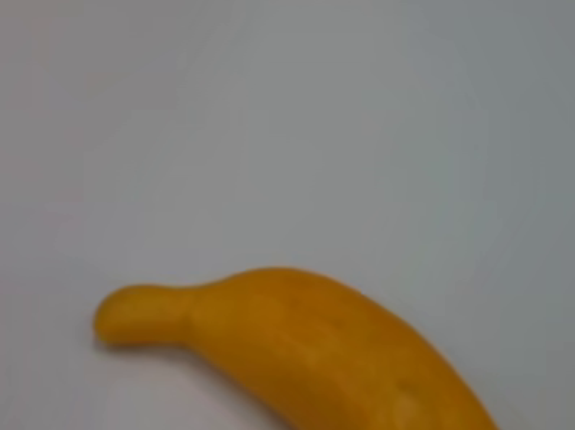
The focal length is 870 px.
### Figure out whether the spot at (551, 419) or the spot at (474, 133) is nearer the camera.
the spot at (551, 419)

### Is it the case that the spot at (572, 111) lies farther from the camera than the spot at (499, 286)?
yes

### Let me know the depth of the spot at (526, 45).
439 millimetres

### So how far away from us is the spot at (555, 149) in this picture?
390 millimetres

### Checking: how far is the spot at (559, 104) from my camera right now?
413 millimetres

